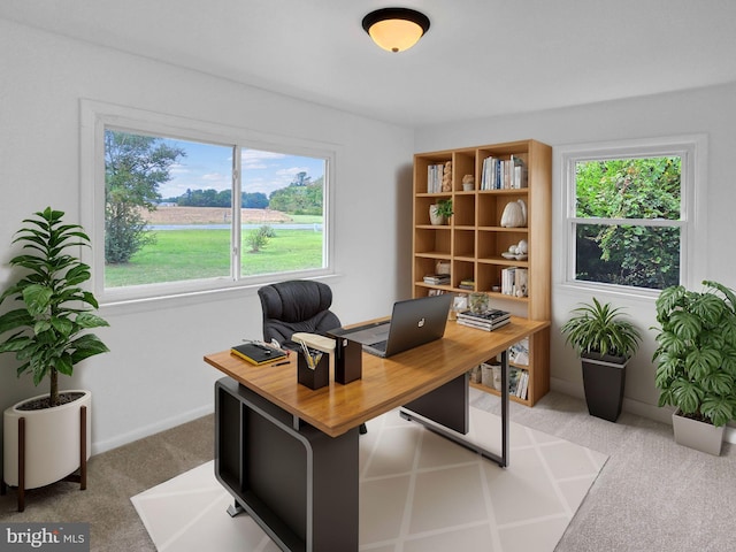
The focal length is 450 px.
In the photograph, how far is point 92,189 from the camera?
2.69m

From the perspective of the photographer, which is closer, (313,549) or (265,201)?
(313,549)

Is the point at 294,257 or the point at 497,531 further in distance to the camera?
the point at 294,257

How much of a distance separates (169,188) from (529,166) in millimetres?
2758

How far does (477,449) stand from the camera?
112 inches

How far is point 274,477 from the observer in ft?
6.41

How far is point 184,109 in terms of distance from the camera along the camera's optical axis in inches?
120

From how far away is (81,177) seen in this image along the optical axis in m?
2.64

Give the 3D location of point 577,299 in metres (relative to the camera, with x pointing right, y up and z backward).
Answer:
(1.79, -0.20, -3.82)

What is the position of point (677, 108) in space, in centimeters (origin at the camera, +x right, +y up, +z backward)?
(224, 121, -323)

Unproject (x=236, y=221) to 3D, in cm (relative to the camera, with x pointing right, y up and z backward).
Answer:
(-103, 43, -348)

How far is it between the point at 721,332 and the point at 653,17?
6.37 ft

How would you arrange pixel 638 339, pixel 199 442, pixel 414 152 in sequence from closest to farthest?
1. pixel 199 442
2. pixel 638 339
3. pixel 414 152

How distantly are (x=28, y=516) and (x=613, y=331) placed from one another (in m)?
3.79

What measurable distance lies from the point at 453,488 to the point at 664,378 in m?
1.67

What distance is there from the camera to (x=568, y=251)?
391cm

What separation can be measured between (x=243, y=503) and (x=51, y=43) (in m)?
2.65

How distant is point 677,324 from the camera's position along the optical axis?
2.88m

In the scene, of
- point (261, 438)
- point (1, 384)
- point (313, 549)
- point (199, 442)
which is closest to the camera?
point (313, 549)

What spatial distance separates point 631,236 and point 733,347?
1.13 m

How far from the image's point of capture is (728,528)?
7.25ft

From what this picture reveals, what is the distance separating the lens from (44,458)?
230 centimetres
